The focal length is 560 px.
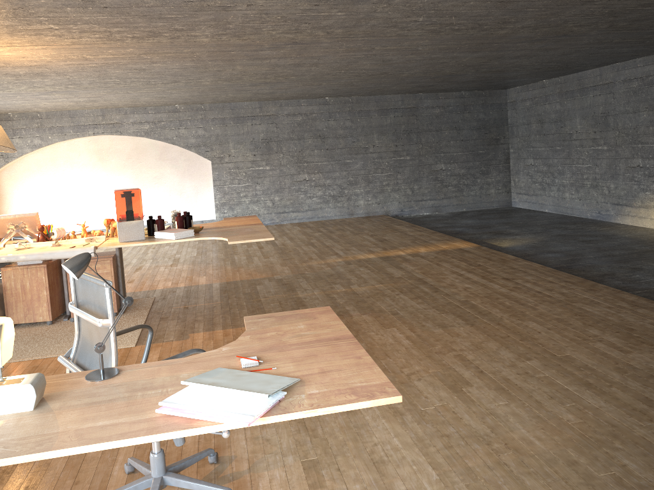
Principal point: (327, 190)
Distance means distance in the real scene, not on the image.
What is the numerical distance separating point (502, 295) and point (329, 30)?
2889 mm

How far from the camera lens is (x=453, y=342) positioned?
158 inches

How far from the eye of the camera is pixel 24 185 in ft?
35.6

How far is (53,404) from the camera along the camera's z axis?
1636mm

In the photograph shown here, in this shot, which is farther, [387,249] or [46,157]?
[46,157]

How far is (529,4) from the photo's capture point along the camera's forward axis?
465 cm

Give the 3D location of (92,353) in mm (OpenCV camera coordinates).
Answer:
(-904, 632, 2177)

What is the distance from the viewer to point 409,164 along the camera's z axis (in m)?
12.0

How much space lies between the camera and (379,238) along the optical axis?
8.82 metres

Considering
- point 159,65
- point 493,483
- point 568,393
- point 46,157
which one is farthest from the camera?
point 46,157

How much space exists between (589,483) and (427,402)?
3.17ft

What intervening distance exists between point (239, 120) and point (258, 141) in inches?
21.9

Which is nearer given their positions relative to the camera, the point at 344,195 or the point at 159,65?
the point at 159,65

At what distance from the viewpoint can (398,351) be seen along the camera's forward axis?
390cm

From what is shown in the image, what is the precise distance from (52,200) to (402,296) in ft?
27.2

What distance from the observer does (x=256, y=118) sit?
37.2 feet

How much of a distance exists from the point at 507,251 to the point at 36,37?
5983 mm

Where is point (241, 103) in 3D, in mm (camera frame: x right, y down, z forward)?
(-1703, -1731, 11257)

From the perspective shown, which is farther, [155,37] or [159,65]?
[159,65]

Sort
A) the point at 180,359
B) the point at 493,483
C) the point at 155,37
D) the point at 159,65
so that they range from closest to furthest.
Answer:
1. the point at 180,359
2. the point at 493,483
3. the point at 155,37
4. the point at 159,65

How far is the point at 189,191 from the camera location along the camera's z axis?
11460 millimetres

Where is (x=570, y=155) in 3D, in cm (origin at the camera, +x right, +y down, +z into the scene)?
(448, -65, 1040)

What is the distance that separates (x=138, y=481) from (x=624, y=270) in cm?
548
